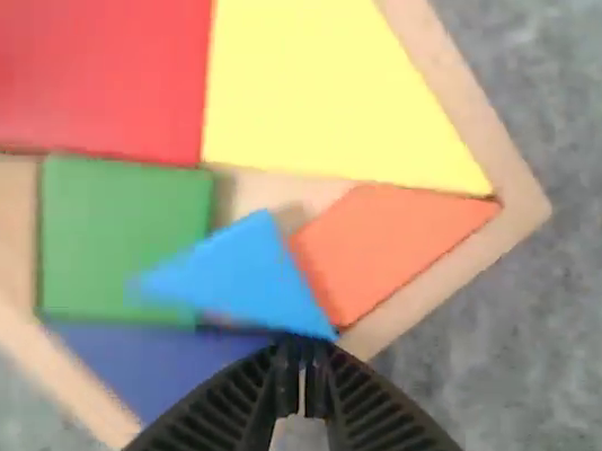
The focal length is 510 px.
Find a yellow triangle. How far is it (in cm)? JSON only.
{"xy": [321, 91], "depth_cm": 12.0}
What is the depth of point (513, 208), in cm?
13.2
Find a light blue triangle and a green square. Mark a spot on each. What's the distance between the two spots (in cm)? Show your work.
Light blue triangle: pixel (244, 276), depth ≈ 12.4 cm
Green square: pixel (124, 231), depth ≈ 12.1 cm
Offset in the image plane ≈ 3.0 cm
Depth offset = 12.4 − 12.1 = 0.3 cm
Total distance = √(offset in the image plane² + depth offset²) = √(3.0² + 0.3²) = 3.0 cm
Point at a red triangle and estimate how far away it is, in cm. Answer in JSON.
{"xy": [86, 68], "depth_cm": 11.2}
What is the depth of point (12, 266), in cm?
12.1
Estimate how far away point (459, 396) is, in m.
0.15
